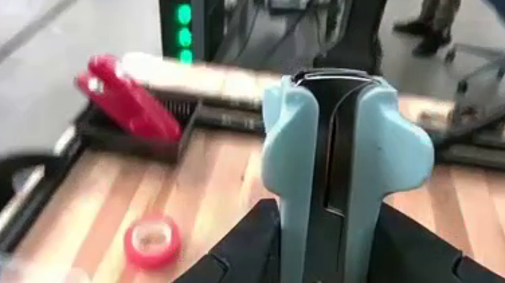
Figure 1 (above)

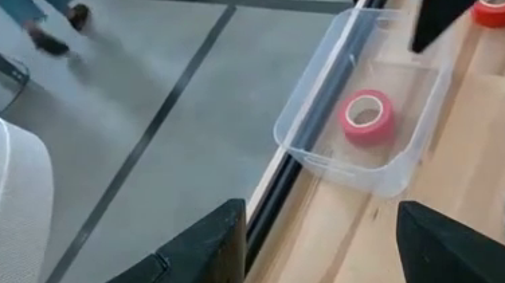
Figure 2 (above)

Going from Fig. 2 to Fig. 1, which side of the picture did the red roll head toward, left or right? left
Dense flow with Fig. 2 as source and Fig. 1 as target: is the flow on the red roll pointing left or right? left
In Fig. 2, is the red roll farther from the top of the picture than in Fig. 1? no
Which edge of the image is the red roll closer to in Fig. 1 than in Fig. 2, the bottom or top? bottom
